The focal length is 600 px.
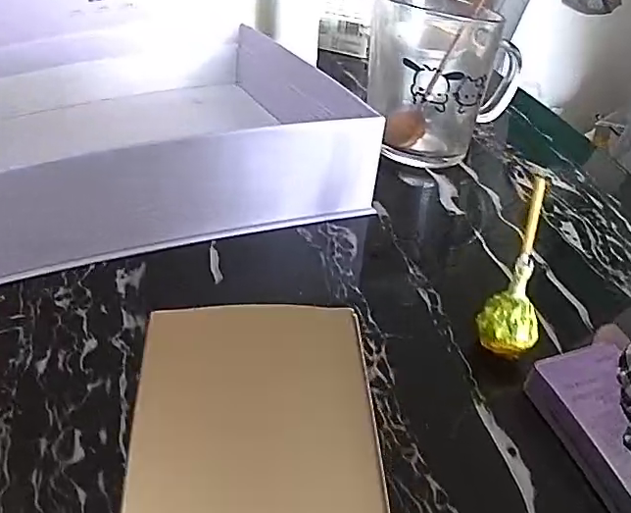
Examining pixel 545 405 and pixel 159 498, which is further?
pixel 545 405

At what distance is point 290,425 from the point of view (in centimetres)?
10.2

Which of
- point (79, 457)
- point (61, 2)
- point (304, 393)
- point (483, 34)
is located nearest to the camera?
point (304, 393)

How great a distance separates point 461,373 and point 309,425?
157mm

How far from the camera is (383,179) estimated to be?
380mm

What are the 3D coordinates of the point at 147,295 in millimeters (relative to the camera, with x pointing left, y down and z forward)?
(75, 17, 263)

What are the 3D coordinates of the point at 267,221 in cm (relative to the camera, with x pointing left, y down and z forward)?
(2.5, -1.9, 31.5)

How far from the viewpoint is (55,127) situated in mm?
406

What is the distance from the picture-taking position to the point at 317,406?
0.348 ft

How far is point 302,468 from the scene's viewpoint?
0.095 metres

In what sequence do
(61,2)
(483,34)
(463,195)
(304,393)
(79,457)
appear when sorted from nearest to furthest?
(304,393) → (79,457) → (483,34) → (463,195) → (61,2)

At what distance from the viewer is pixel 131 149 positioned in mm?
258

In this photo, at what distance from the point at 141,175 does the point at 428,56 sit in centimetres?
18.9

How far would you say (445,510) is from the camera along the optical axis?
0.617ft

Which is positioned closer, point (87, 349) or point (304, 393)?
point (304, 393)

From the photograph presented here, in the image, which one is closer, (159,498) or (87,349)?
(159,498)

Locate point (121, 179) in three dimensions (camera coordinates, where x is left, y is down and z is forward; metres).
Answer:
(0.087, -0.037, 0.264)

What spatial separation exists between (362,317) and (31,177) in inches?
6.26

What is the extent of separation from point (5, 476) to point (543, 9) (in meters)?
2.305

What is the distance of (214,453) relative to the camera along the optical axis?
0.312 ft

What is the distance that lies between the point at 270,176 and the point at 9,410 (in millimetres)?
167

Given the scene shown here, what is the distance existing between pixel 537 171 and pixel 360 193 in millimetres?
176

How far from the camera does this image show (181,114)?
0.432 metres
